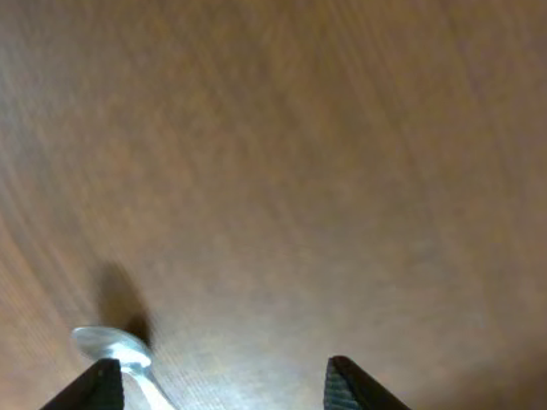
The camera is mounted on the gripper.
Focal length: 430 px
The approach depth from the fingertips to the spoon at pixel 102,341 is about 8.3 centimetres.
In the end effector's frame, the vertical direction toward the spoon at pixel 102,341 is down.
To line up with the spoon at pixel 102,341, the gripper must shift left.
